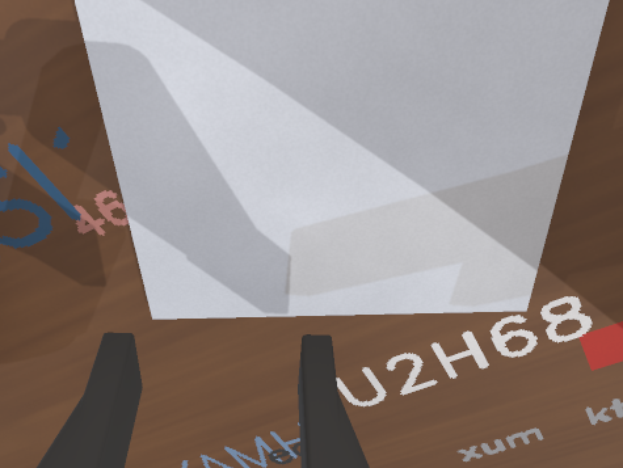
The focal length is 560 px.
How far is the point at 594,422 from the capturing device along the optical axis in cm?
19.5

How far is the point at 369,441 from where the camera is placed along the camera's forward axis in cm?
19.9

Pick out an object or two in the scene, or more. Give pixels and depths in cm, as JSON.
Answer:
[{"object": "tile", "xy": [340, 87], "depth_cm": 11.7}]

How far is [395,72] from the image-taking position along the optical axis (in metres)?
0.12

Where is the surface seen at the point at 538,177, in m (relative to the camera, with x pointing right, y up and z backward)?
(0.053, 0.013, -0.131)

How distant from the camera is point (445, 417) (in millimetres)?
192

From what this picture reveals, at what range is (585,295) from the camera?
160mm

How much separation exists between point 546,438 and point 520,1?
0.502 feet

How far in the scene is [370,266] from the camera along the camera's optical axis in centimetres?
14.6

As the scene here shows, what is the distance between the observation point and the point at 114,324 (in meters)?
0.16

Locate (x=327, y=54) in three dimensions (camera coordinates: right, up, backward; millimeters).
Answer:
(3, 37, -113)

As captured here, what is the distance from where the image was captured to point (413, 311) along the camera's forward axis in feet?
0.51
